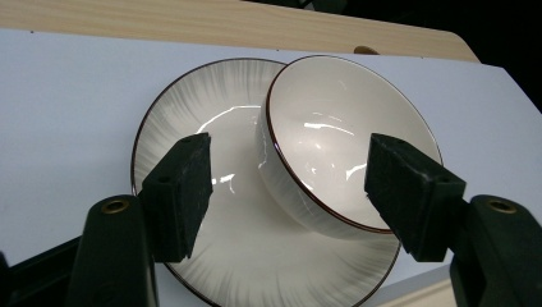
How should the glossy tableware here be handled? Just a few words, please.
Gently, since it could chip

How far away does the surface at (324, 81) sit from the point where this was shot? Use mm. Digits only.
185

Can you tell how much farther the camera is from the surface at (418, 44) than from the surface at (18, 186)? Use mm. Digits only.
273

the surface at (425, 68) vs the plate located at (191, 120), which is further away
surface at (425, 68)

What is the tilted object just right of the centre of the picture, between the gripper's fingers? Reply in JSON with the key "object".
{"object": "bowl"}

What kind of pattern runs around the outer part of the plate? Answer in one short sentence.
It has pale streaks radiating outward towards a dark brown rim.

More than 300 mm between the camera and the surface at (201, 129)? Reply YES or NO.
NO

